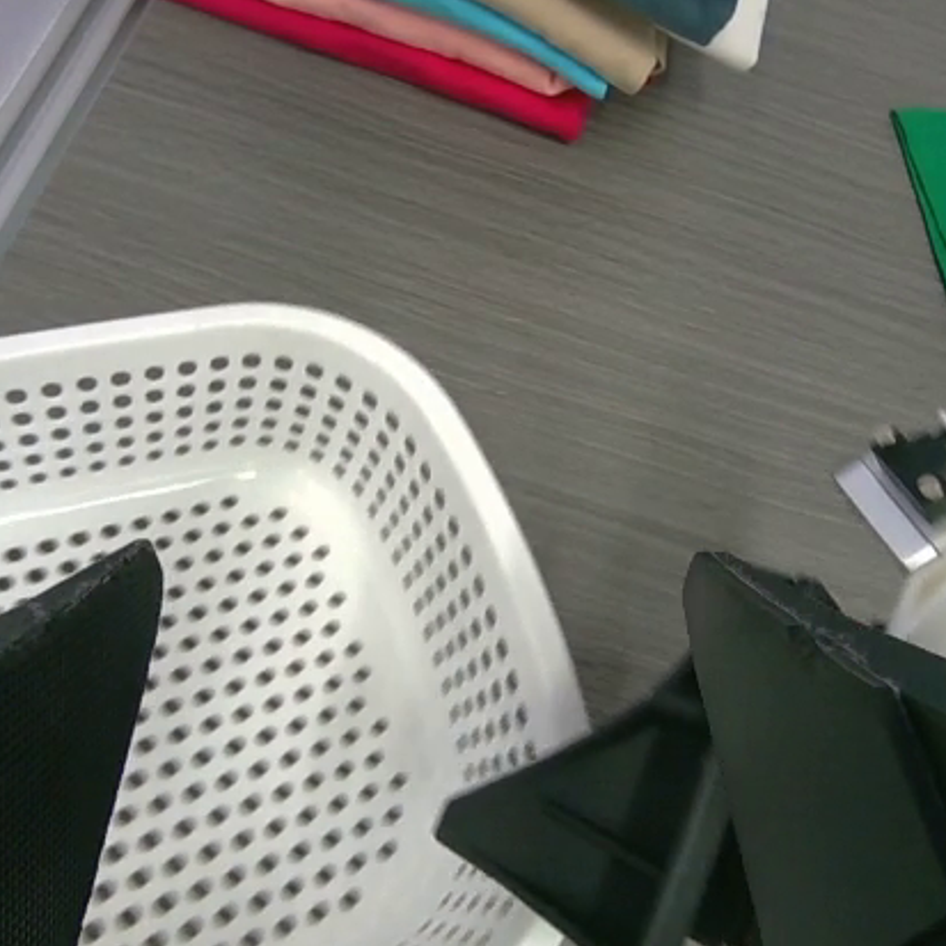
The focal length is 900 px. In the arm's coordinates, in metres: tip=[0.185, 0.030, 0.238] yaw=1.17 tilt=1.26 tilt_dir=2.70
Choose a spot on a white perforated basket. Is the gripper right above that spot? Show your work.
White perforated basket: at (360, 658)
Going straight down, the gripper lands at: (367, 699)
Gap right in the image: about -0.003 m
Gap up in the image: about 0.015 m
Image right, in the arm's axes = (cos(yaw), sin(yaw)) = (cos(1.17), sin(1.17)) = (0.390, 0.921)
Image up, in the arm's axes = (-sin(yaw), cos(yaw)) = (-0.921, 0.390)
Move = gap right * image right + gap up * image up = -0.003 * (0.390, 0.921) + 0.015 * (-0.921, 0.390) = (-0.015, 0.003) m
New position = tip + move = (0.185, 0.030) + (-0.015, 0.003) = (0.170, 0.033) m
Distance to move = sqrt((-0.015)^2 + 0.003^2) = 0.015 m
Lined up (within 0.02 m)? 0.015 < 0.02, so yes
